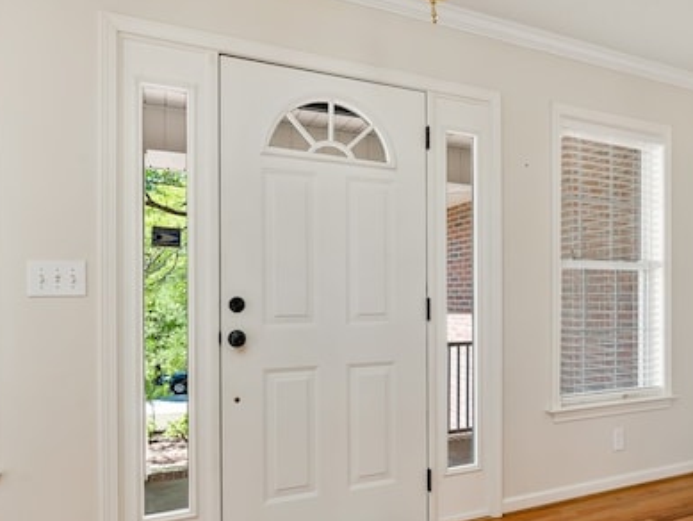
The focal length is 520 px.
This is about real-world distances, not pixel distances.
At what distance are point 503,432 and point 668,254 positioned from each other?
5.31 feet

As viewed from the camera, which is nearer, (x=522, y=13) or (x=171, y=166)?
(x=171, y=166)

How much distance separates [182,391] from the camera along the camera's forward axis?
2.19 metres

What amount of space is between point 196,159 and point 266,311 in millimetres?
679

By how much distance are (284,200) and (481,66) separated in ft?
4.24

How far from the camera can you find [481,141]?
8.88 feet

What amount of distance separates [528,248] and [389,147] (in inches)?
37.4

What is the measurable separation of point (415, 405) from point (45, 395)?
153cm

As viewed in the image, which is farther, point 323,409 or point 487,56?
point 487,56

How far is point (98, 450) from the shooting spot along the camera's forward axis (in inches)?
80.1

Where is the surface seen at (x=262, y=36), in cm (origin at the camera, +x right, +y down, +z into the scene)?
(-34, -95, 238)

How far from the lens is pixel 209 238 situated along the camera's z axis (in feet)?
7.30

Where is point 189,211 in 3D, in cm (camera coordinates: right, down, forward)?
(-62, -19, 223)

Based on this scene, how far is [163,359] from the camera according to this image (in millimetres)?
2187

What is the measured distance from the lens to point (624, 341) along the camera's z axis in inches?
120

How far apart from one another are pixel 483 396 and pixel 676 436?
61.1 inches

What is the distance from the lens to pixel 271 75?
2379 millimetres

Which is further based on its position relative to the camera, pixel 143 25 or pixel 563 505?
pixel 563 505

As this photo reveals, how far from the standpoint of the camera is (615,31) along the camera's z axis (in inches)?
110

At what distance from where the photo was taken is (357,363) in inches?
94.7

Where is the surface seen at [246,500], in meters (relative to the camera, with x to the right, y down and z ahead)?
(-0.42, 1.03, 2.20)
